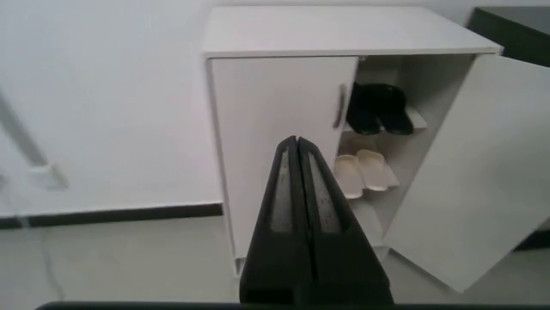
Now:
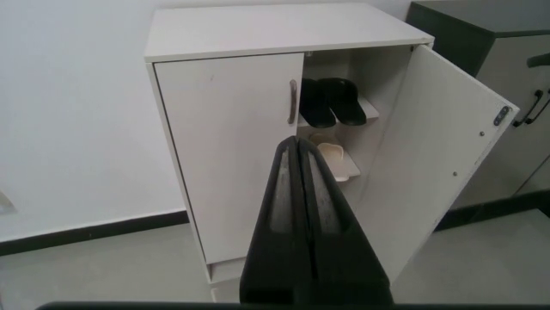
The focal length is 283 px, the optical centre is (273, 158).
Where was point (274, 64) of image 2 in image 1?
[326, 66]
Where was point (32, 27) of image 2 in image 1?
[101, 20]
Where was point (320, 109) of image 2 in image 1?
[365, 116]
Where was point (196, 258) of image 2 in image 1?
[225, 251]
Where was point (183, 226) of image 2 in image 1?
[218, 218]
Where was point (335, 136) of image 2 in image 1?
[375, 144]
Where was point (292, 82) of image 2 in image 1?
[342, 86]
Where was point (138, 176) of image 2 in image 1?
[179, 166]
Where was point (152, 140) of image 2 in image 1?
[195, 133]
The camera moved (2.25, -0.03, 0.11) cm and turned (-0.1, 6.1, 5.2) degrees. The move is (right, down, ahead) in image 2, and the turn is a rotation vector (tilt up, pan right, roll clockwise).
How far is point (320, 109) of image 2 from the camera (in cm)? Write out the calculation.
Same point in image 1: (365, 116)
Lens distortion: small
Corrected for the turn = (365, 116) rotated by (0.1, -6.1, -5.2) degrees = (329, 110)
Shift in x = 329 - 320 = 9 px, too small to triangulate
Depth by eye ~ 73.5 cm
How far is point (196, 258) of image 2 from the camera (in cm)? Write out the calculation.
Same point in image 1: (225, 251)
Lens distortion: small
Corrected for the turn = (225, 251) rotated by (0.1, -6.1, -5.2) degrees = (202, 258)
Shift in x = 202 - 196 = 6 px, too small to triangulate
Depth by eye ~ 105.7 cm
